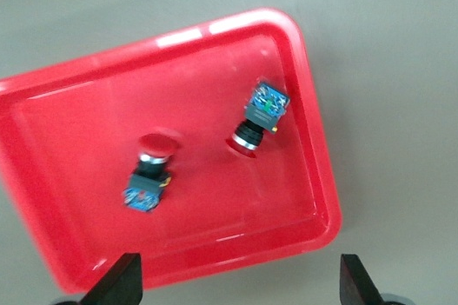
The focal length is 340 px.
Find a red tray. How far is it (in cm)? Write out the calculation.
Pixel: (64, 125)
Opposite edges: (11, 198), (321, 120)
Apparent span = √((321 - 11)² + (198 - 120)²) = 320 px
Actual span ≈ 33.0 cm
Depth = focal length × actual span / apparent span = 340 × 33.0 / 320 = 35.1 cm
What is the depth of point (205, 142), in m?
0.371
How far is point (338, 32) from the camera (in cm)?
34.4
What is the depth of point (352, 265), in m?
0.136
